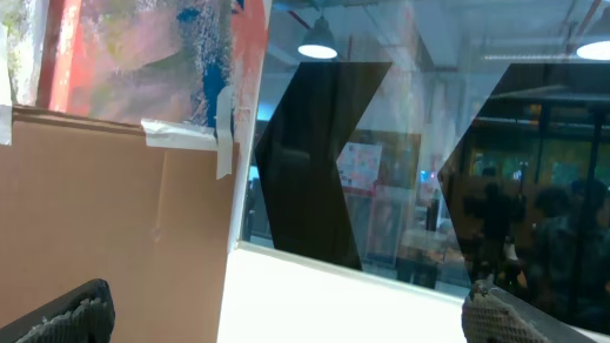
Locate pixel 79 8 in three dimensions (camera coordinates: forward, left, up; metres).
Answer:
(0.503, 0.310, 0.224)

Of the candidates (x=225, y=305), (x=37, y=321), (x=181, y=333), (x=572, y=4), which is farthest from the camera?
(x=225, y=305)

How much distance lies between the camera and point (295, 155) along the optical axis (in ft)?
2.762

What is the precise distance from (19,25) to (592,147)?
830mm

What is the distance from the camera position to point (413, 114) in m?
0.733

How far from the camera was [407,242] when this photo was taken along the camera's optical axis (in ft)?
2.412

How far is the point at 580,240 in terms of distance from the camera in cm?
62.0

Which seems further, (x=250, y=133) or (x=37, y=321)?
(x=250, y=133)

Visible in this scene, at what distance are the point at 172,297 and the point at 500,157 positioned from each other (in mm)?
649

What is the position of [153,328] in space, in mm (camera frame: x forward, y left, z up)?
(691, 280, -289)

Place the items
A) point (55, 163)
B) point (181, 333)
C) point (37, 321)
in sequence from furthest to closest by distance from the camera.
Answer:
point (181, 333), point (55, 163), point (37, 321)

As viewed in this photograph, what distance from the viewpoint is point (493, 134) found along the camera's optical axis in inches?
26.51

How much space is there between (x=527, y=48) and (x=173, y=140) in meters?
0.628

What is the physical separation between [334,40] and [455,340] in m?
0.618

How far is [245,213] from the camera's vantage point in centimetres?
89.3

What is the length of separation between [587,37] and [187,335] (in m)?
0.896

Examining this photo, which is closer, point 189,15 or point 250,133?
point 189,15

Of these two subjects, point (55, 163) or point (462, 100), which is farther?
point (462, 100)

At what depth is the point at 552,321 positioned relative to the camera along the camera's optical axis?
0.074 metres

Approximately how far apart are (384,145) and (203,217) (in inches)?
15.45

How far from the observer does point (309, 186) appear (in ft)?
2.708

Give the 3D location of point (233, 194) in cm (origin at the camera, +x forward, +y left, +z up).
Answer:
(85.3, 16.2, -5.1)

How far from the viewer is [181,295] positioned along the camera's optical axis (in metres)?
0.745
